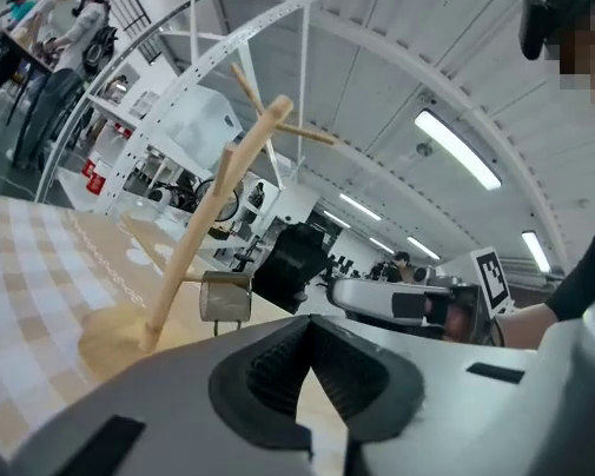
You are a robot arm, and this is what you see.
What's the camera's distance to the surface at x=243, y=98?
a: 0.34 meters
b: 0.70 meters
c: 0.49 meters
b
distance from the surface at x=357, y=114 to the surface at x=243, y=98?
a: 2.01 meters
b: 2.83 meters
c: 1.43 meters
a
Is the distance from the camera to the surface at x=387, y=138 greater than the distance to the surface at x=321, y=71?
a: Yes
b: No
a
